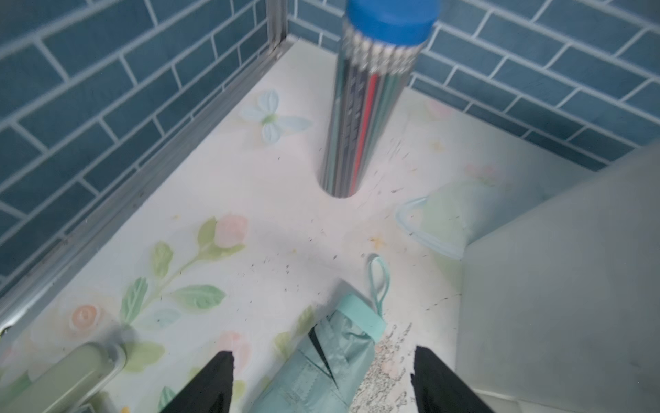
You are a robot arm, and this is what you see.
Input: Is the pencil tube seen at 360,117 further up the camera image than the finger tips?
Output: Yes.
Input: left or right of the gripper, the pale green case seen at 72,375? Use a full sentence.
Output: Relative to the end effector, the pale green case seen at 72,375 falls on the left.
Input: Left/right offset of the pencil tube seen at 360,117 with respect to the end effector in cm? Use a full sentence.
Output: The TCP must translate sideways to align with the pencil tube seen at 360,117, by 3.5 cm right.
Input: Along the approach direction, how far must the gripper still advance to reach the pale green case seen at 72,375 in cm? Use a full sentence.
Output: Only counting the approach direction, the pale green case seen at 72,375 is forward of the fingertip plane by 5.6 cm.
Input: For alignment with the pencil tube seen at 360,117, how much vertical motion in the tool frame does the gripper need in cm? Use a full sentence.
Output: Viewed through the wrist-mounted camera, the pencil tube seen at 360,117 is displaced vertically from the gripper's boresight by 7.1 cm up.
